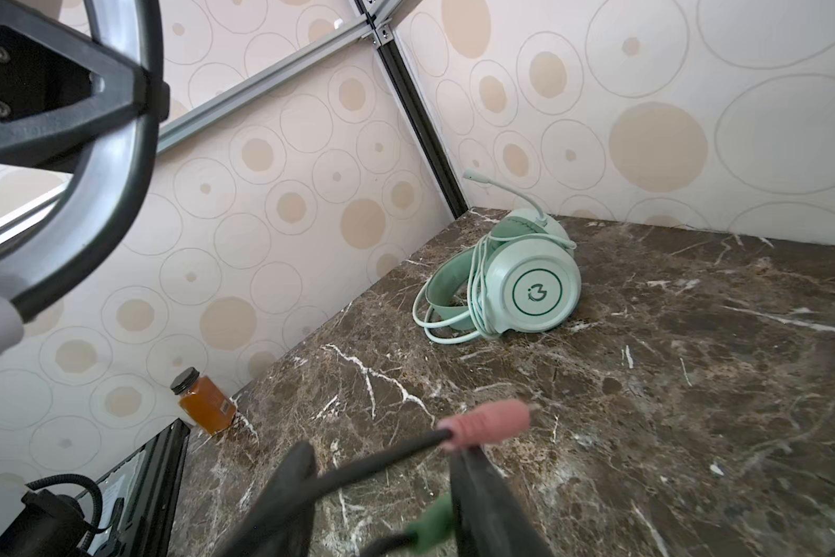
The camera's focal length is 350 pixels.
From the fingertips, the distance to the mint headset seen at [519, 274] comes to thirty-two centimetres.
